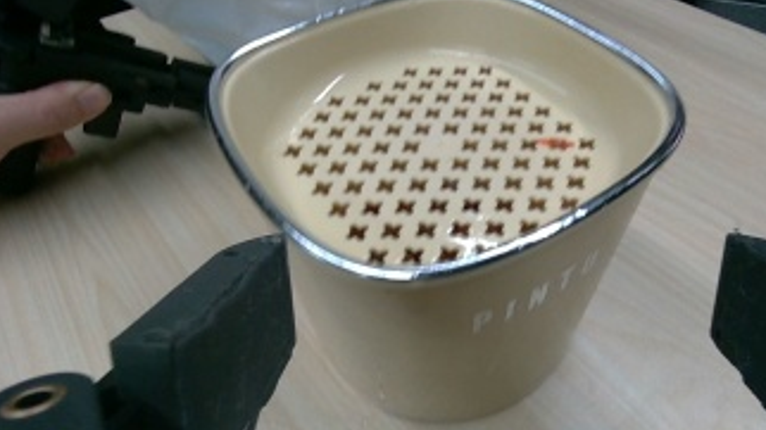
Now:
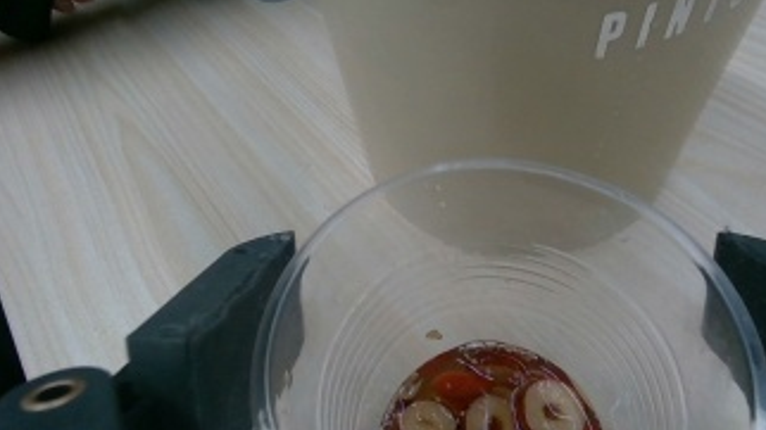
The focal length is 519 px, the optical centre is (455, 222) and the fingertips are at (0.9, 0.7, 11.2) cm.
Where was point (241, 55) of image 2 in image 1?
[208, 208]
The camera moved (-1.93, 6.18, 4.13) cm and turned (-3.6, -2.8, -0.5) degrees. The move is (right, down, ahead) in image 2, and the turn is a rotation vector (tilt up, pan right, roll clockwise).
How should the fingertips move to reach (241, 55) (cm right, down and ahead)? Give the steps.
In image 1: (208, 208)
Lens distortion: small
With the camera's turn undone = (208, 208) rotated by (3.6, 2.8, 0.5) degrees = (238, 174)
Disparity in y = 174 − 55 = 119 px
Pixels from centre = 174 − 222 = -48 px
Depth = (focal length × move down − pixels from centre × move ahead) ÷ disparity = (519 × 6.18 − (-48) × 4.13) ÷ 119 = (3207.42 − (-198.24)) ÷ 119 = 3405.66 ÷ 119 = 28.6 cm
Right of the camera ≈ -12.0 cm
Down from the camera ≈ -9.3 cm
Offset = (right, down, depth) − fingertips = (-12.0, -9.3, 28.6) − (0.9, 0.7, 11.2) = (-12.9, -10.0, 17.4) cm
Between the fingers? no
